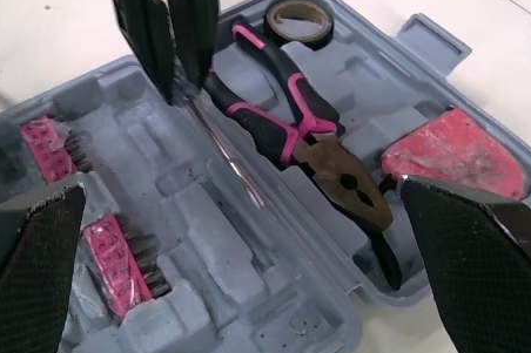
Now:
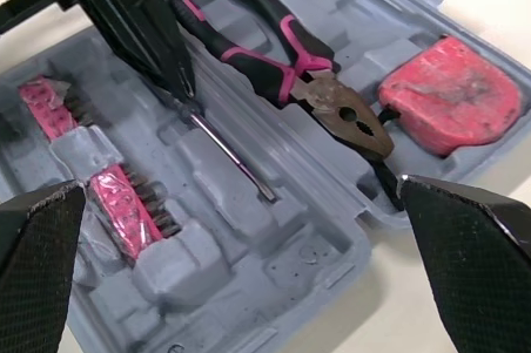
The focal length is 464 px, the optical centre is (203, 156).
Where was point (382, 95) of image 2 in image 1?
[384, 164]
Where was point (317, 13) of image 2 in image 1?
[326, 72]
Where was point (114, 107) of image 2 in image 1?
[115, 153]
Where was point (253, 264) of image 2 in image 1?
[241, 330]
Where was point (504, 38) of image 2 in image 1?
[511, 112]
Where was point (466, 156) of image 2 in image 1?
hidden
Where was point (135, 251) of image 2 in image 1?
[123, 310]
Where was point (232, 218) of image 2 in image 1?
[223, 283]
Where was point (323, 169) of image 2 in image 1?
[320, 238]
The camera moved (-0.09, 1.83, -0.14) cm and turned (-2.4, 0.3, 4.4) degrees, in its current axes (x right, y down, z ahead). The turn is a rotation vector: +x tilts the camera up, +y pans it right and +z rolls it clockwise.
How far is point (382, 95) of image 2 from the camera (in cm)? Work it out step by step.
In image 1: (384, 164)
Lens distortion: small
With the camera's turn undone = (384, 164) rotated by (2.4, -0.3, -4.4) degrees = (381, 131)
Shift in y = 131 - 95 = 36 px
Pixels from centre = 131 - 156 = -25 px
Depth = (focal length · move down - pixels from centre · move ahead) / shift = (464 · 1.83 - (-25) · (-0.14)) / 36 = (849.12 - 3.5) / 36 = 845.62 / 36 = 23.5 cm
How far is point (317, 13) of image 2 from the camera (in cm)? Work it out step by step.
In image 1: (326, 72)
Lens distortion: small
With the camera's turn undone = (326, 72) rotated by (2.4, -0.3, -4.4) degrees = (317, 43)
Shift in y = 43 - 13 = 30 px
Pixels from centre = 43 - 156 = -113 px
Depth = (focal length · move down - pixels from centre · move ahead) / shift = (464 · 1.83 - (-113) · (-0.14)) / 30 = (849.12 - 15.82) / 30 = 833.3 / 30 = 27.8 cm
